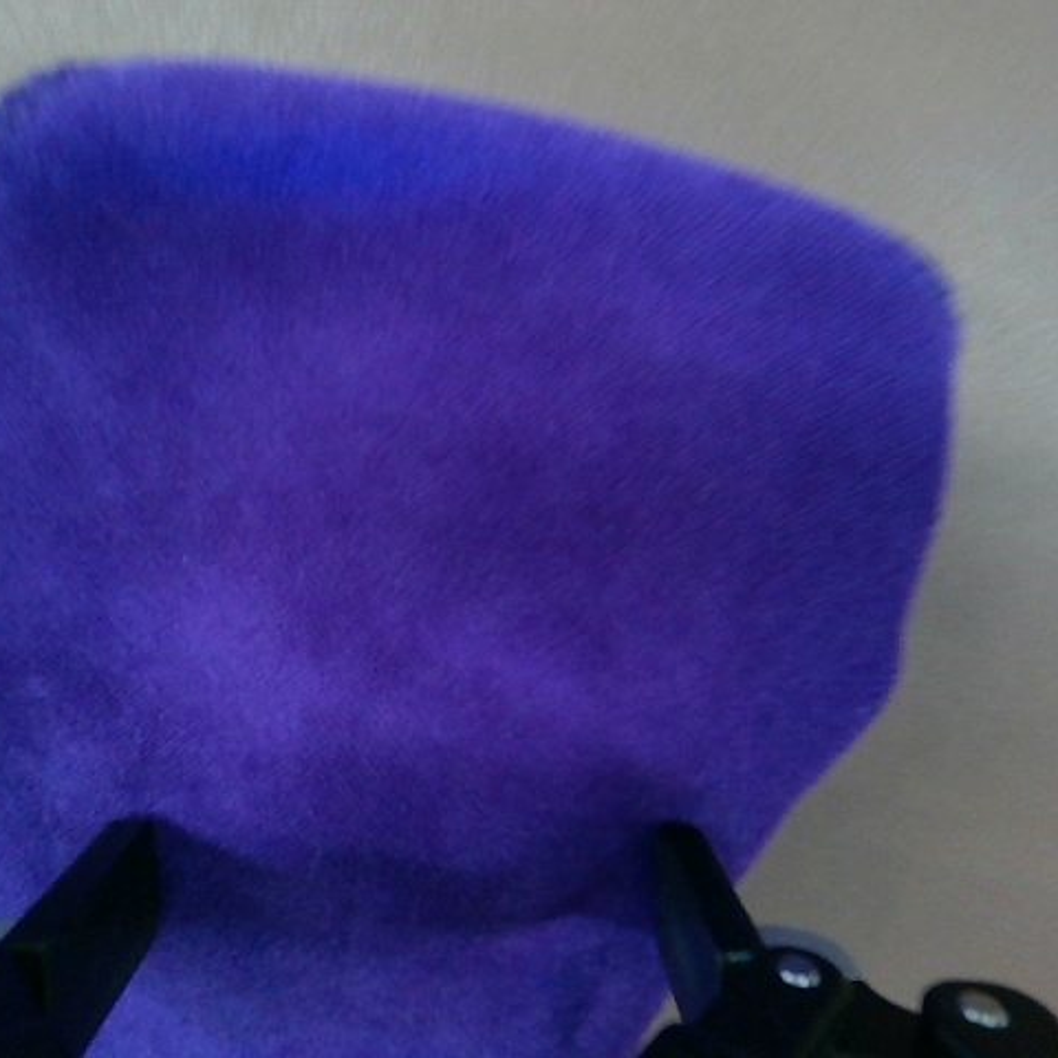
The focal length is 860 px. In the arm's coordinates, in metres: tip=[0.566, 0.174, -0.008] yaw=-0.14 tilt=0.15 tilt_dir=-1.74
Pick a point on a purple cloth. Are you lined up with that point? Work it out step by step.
Purple cloth: at (400, 490)
Spot straight below the gripper: (414, 842)
Offset right in the image ≈ 0.000 m
Offset up in the image ≈ 0.072 m
Image right, in the arm's axes = (cos(yaw), sin(yaw)) = (cos(-0.14), sin(-0.14)) = (0.990, -0.140)
Image up, in the arm's axes = (-sin(yaw), cos(yaw)) = (0.140, 0.990)
Move = offset right × image right + offset up × image up = 0.000 × (0.990, -0.140) + 0.072 × (0.140, 0.990) = (0.010, 0.071) m
Goal = tip + move = (0.566, 0.174) + (0.010, 0.071) = (0.576, 0.245) m
Distance to move = √(0.010² + 0.071²) = 0.072 m
Lined up (within 0.02 m)? 0.072 ≥ 0.02, so no
